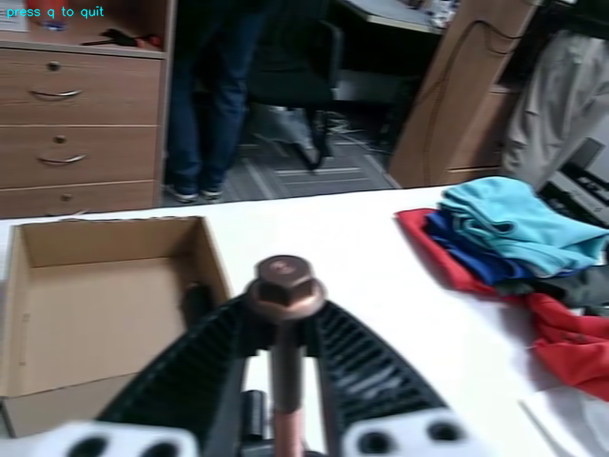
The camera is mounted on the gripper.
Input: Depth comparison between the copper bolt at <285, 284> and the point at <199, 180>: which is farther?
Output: the point at <199, 180>
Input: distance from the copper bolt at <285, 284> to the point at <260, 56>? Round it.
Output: 76 inches
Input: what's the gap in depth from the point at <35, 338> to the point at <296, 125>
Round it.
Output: 80 inches
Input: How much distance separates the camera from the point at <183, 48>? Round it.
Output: 50 inches
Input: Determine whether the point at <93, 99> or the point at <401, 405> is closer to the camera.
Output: the point at <401, 405>
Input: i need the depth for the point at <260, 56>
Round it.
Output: 74 inches
